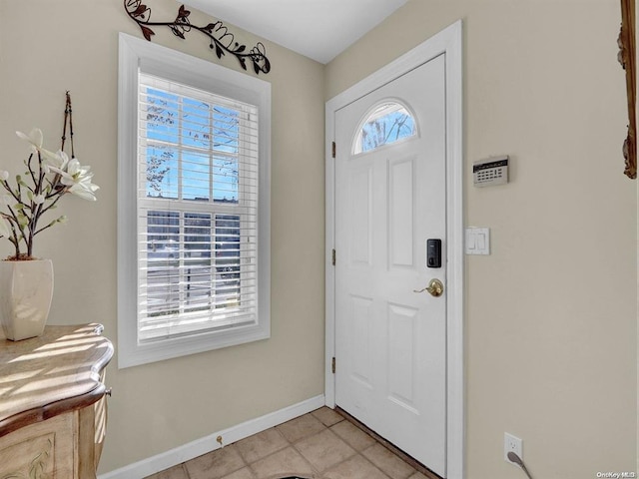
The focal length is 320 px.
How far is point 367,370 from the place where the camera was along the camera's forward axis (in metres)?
2.04

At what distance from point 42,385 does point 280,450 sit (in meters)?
1.47

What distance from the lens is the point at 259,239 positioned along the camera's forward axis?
206 cm

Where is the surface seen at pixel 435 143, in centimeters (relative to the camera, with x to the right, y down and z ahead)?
(59, -49, 163)

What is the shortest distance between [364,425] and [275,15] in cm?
257

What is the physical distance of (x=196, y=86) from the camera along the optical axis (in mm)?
1819

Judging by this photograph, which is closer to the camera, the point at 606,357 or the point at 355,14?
the point at 606,357

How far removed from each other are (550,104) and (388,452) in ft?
6.24

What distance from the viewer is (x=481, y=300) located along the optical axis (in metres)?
1.46

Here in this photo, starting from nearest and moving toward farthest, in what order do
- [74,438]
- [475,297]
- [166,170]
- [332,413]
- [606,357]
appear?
[74,438]
[606,357]
[475,297]
[166,170]
[332,413]

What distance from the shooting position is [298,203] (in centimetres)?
223

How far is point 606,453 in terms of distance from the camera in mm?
1123

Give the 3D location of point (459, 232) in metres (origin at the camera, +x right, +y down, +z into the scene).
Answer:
(0.66, -0.04, 1.52)

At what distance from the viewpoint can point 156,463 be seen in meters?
1.68

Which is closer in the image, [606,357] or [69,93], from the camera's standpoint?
[606,357]

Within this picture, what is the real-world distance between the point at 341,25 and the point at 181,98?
1.06 meters

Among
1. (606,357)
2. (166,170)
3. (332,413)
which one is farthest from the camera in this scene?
(332,413)

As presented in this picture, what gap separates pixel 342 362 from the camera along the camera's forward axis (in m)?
2.24

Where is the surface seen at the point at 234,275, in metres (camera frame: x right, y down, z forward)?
(-0.53, 0.23, 1.99)

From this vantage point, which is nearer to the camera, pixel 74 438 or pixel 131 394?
pixel 74 438

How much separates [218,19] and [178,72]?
445 mm

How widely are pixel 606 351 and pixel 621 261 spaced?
0.32m

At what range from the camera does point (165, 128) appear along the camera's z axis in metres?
1.75
